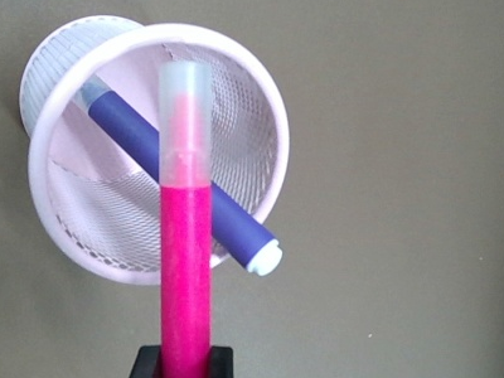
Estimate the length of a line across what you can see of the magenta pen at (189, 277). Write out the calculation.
Real span ≈ 1.4 cm
Opposite edges: (161, 277), (209, 277)
Span in pixels = 209 - 161 = 48 px
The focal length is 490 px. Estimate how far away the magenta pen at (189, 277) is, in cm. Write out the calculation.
Depth = focal length · real span / span in pixels = 490 · 1.4 / 48 = 14.3 cm
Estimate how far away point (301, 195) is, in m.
0.32
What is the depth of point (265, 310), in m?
0.35
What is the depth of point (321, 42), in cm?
28.3
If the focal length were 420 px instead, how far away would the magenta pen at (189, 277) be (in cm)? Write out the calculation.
Depth = focal length · real span / span in pixels = 420 · 1.4 / 48 = 12.2 cm
